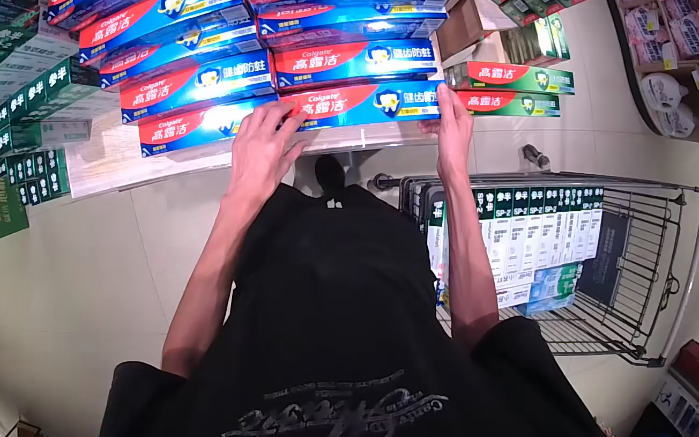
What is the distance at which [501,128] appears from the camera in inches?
55.85

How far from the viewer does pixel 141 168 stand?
538 millimetres

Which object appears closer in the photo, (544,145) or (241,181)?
(241,181)

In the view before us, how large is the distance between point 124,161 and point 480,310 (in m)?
0.68

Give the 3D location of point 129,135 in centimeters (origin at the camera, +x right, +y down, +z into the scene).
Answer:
(-42.3, -17.2, 52.6)

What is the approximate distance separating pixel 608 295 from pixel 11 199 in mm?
2993

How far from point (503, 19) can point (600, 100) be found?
163.9cm

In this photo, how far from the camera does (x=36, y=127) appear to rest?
35.3 cm

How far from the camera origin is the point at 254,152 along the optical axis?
39.0 centimetres

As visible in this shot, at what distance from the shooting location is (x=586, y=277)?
0.86m

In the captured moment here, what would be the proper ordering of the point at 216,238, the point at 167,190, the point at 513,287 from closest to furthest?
the point at 216,238 < the point at 513,287 < the point at 167,190

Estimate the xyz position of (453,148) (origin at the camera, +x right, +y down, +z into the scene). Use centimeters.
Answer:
(14.2, -9.5, 42.7)

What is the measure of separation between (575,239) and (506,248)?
278 mm

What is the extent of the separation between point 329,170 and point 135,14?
1.14m

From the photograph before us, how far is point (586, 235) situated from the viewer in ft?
2.61

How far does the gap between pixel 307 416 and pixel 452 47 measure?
60.4cm

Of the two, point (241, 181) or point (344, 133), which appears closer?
point (241, 181)

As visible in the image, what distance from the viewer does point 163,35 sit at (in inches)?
12.33

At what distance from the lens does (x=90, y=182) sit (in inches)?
21.29

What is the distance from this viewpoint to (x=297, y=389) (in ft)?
0.75

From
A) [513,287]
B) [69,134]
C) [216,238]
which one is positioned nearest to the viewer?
[216,238]

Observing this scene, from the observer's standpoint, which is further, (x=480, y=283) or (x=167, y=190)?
(x=167, y=190)

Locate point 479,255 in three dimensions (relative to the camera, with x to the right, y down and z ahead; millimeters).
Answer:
(177, 47, 421)
